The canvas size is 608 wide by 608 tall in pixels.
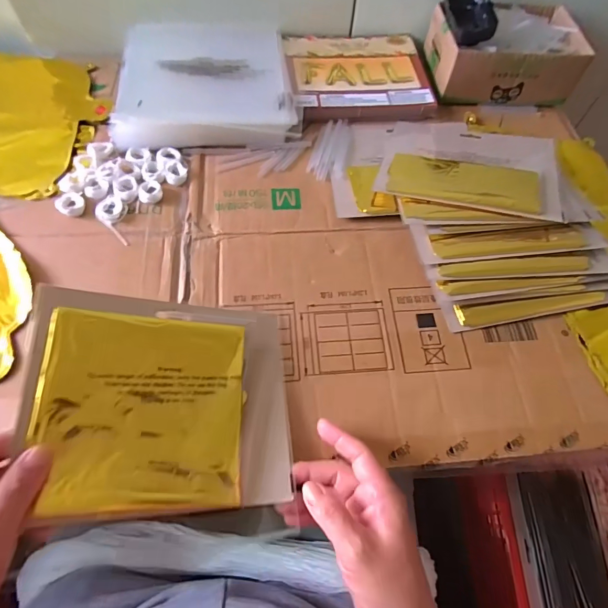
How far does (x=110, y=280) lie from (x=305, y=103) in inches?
13.01

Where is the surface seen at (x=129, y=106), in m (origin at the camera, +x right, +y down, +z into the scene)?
(-0.211, -0.239, 0.483)

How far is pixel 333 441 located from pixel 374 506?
0.056m

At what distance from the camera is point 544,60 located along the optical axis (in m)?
0.512

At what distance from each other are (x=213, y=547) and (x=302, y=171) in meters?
0.465

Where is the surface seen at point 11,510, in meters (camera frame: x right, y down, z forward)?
(-0.172, 0.122, 0.235)

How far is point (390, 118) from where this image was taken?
1.743 feet

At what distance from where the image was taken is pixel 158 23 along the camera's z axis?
22.55 inches

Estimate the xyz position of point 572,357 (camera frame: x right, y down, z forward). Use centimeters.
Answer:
(26.5, 5.3, 39.4)

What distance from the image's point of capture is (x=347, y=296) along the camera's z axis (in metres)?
0.408

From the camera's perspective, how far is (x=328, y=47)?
596 mm

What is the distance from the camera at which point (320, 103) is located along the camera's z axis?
1.712 feet

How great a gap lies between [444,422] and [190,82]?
0.511m

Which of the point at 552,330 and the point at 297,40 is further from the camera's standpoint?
the point at 297,40

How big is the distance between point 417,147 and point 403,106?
7.6cm

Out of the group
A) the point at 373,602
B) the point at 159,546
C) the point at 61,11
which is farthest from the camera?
the point at 61,11

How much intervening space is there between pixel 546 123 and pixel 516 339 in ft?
1.160

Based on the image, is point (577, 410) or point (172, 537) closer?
point (577, 410)

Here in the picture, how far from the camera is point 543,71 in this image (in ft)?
1.713

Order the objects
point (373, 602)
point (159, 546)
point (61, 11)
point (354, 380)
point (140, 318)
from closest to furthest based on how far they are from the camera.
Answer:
point (373, 602) < point (140, 318) < point (354, 380) < point (159, 546) < point (61, 11)

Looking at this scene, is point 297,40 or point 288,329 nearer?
point 288,329

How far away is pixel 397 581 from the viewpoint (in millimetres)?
257

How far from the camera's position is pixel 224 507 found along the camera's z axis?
0.964 ft
